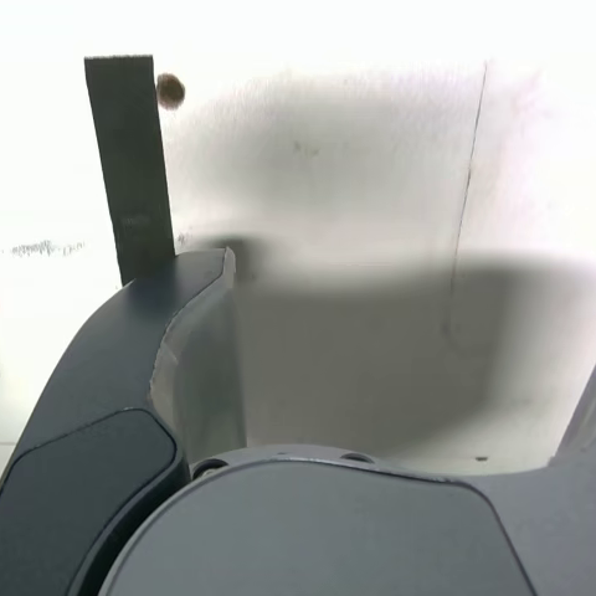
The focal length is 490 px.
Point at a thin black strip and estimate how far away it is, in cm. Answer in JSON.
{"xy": [121, 83], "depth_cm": 13.8}
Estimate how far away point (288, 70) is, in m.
0.134
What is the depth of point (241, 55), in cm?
13.3
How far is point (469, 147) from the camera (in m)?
0.140
